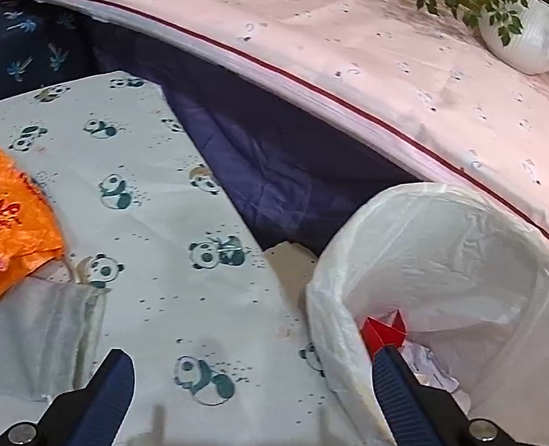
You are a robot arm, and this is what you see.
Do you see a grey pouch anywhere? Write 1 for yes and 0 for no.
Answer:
1
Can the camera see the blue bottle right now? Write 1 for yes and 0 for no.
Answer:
0
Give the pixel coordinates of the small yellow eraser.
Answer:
not visible
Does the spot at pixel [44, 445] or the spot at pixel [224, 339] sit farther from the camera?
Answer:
the spot at pixel [224, 339]
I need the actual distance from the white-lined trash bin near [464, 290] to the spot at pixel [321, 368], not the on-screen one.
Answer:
23 cm
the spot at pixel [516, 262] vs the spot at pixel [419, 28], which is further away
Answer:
the spot at pixel [419, 28]
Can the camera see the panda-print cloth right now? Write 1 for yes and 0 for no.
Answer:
1
